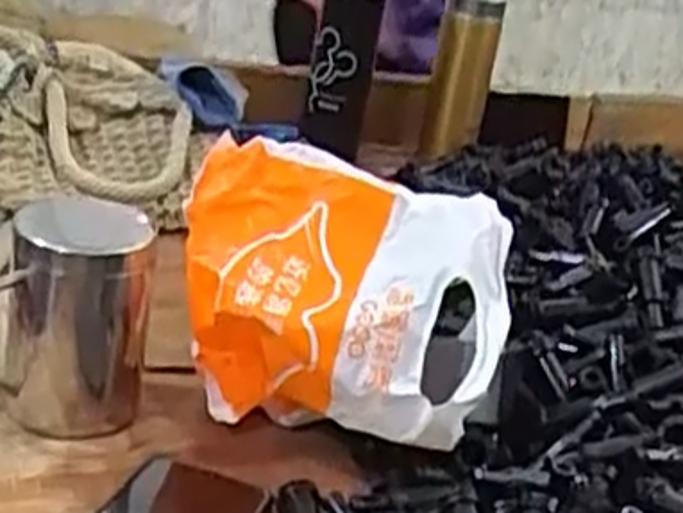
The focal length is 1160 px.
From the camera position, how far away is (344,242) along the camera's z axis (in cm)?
65.9

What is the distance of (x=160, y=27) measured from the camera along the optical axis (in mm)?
2630

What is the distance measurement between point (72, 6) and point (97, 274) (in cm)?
204.4

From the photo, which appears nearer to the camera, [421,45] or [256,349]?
[256,349]

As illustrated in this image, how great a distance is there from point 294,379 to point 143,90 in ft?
1.47

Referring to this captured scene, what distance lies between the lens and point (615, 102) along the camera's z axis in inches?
52.98

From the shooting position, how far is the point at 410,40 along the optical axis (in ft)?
5.04

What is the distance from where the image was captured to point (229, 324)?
25.29 inches

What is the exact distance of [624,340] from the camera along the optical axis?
2.479 feet

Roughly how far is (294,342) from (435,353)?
0.08 meters

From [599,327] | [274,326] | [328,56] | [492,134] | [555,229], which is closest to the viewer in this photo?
[274,326]

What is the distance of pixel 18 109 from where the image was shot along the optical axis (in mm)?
930

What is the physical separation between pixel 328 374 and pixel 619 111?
83.1cm

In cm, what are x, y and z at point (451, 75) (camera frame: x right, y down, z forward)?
(11.3, -18.5, 119.4)

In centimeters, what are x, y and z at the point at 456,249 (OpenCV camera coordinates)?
(6.4, -0.4, 64.3)

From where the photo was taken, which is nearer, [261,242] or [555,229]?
[261,242]

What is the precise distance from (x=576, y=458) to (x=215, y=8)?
2.01 m

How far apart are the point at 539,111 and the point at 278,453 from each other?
2.381ft

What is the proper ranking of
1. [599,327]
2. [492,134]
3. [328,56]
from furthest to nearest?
1. [492,134]
2. [328,56]
3. [599,327]

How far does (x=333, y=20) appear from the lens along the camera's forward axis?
1.11 meters

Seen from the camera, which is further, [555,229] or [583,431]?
[555,229]

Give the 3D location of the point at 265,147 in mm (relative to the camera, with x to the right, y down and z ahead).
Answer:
(-45, -64, 681)

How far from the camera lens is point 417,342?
2.043 ft
